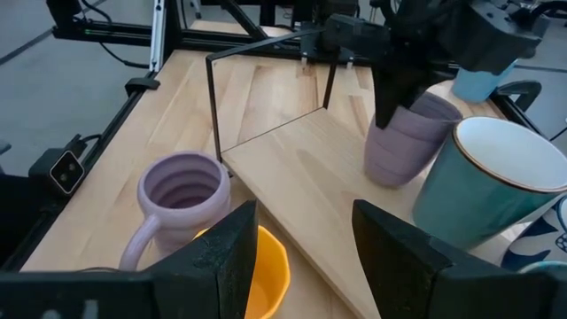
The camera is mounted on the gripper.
Q1. how far do I still have to push forward to be even with the ribbed purple mug at 402,146
A1. roughly 19.2 cm

Q2. Is the ribbed purple mug at 402,146 on the gripper's right or left side?
A2. right

